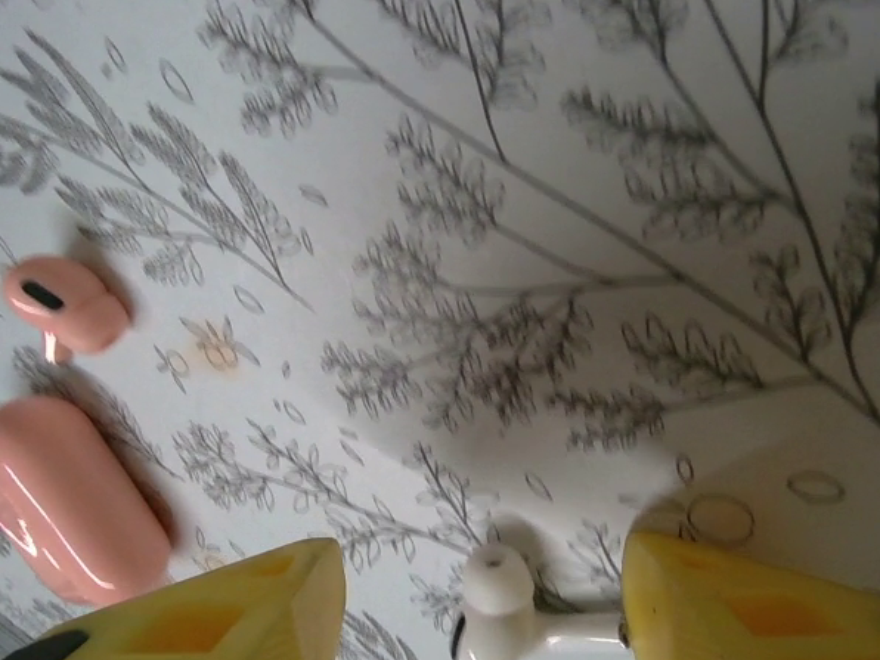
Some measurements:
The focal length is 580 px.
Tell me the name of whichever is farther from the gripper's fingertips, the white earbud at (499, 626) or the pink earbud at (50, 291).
pink earbud

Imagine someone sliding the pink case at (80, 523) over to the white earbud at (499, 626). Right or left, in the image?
right

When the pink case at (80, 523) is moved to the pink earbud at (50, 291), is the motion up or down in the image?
up

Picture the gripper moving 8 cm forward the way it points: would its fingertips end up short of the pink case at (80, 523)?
No

